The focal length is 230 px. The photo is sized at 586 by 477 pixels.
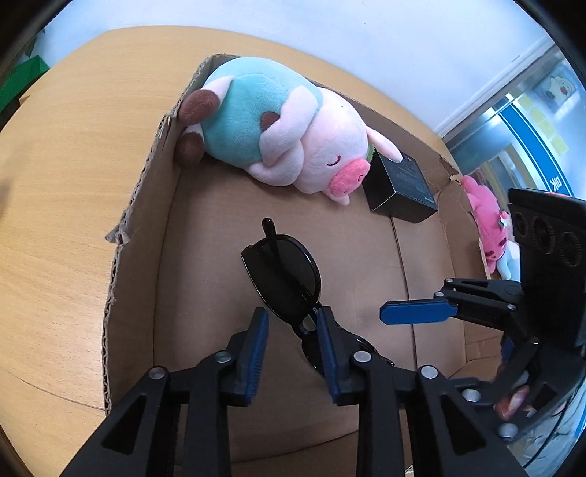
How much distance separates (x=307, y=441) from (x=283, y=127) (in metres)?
0.240

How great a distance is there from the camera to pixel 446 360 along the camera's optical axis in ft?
0.789

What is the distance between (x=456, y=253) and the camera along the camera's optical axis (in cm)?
32.2

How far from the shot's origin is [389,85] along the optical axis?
1.873 ft

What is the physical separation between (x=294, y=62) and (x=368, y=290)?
0.530 m

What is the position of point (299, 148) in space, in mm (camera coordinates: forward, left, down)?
(158, -5, -80)

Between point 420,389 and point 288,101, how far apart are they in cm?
17.4

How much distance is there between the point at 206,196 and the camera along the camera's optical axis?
0.569ft

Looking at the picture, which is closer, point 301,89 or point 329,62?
point 301,89

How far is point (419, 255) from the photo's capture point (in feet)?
0.920

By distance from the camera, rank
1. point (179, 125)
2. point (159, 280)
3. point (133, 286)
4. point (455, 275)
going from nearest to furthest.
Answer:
point (133, 286) → point (179, 125) → point (159, 280) → point (455, 275)

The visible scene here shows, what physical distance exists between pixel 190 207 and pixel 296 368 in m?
0.149

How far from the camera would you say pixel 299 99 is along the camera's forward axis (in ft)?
0.433

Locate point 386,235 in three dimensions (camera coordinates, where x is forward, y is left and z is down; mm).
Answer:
(261, -115, -23)

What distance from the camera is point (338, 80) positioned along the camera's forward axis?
0.454m

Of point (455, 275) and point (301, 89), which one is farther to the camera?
point (455, 275)

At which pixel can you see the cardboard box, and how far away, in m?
[147,206], 0.092 m

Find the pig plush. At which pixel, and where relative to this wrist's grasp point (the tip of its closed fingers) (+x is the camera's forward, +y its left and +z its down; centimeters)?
[278, 128], offset (0.8, 0.9, -12.1)

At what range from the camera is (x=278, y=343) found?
0.521 feet
